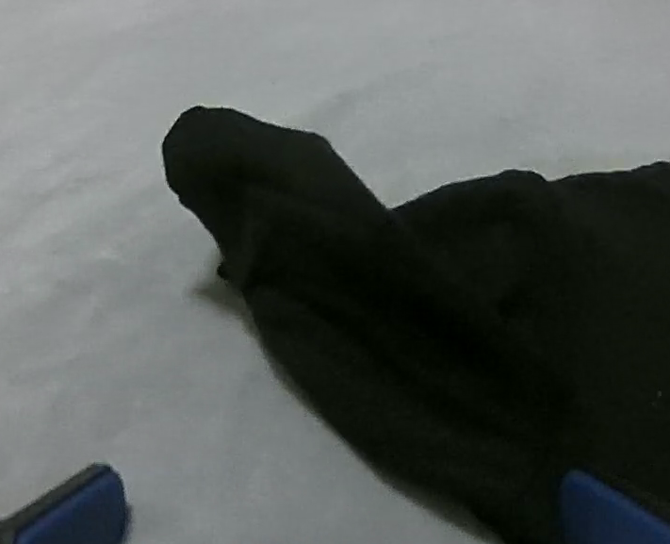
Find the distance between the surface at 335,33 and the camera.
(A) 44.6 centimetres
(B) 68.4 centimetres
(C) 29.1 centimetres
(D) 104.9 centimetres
(A)
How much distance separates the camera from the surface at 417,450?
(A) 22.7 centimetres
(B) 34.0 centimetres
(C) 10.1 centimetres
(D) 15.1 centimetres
(D)
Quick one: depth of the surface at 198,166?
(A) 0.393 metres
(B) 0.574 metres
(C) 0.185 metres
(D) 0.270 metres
(C)
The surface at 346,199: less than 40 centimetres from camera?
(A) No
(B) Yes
(B)
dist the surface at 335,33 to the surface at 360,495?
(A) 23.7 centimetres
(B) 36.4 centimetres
(B)
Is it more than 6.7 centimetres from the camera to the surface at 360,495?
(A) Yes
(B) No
(A)
